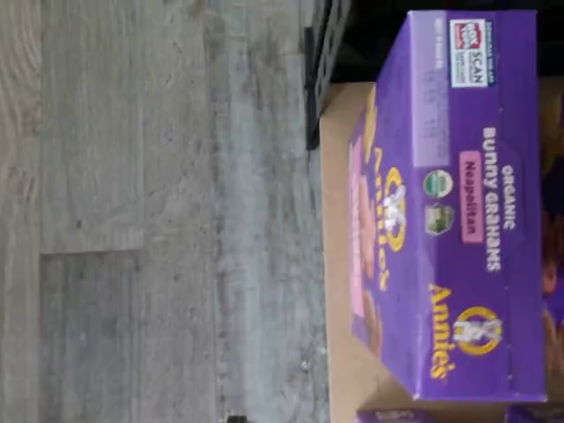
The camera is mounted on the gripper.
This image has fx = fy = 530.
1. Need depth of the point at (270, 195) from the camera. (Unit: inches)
18.2 inches
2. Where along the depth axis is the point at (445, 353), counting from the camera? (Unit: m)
0.180 metres
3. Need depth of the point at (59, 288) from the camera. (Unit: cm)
44.3 centimetres
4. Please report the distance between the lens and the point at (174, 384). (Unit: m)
0.438 metres
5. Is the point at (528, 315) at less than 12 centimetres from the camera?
no
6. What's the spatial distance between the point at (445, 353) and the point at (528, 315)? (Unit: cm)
3.1 centimetres
